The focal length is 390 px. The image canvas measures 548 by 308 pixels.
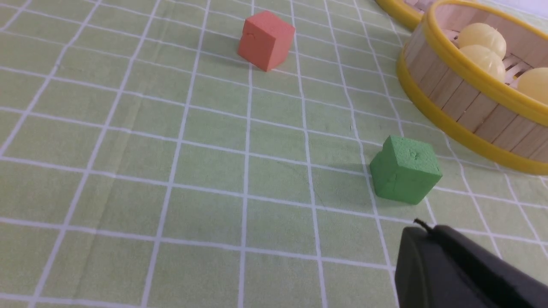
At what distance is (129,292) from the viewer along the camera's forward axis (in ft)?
0.616

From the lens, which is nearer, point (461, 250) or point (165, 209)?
point (461, 250)

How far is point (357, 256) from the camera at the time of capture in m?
0.243

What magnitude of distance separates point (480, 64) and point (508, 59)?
160 mm

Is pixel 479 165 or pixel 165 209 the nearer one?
pixel 165 209

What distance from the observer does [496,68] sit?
373 millimetres

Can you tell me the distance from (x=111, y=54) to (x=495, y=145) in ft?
1.133

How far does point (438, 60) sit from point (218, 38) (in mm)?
211

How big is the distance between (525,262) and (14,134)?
1.165ft

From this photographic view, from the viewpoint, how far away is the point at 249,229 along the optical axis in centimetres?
23.3

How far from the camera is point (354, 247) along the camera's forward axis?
247mm

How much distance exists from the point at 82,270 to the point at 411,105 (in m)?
0.329

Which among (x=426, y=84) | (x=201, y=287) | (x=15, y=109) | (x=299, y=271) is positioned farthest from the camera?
(x=426, y=84)

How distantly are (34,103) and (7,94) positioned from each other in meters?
0.017

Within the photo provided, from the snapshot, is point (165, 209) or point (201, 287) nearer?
point (201, 287)

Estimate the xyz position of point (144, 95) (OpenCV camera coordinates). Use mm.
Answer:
(-98, -47, 288)

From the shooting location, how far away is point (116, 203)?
0.719 feet

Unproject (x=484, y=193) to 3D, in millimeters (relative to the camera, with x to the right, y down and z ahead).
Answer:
(175, 30, 328)

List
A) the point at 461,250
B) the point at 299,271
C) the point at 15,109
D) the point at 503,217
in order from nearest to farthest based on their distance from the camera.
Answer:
the point at 461,250 < the point at 299,271 < the point at 15,109 < the point at 503,217

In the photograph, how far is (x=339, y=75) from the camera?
0.395 metres

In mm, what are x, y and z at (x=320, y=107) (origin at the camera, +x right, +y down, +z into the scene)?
(38, -46, 342)

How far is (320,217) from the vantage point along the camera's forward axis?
25.6 cm

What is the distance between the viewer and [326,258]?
0.773ft
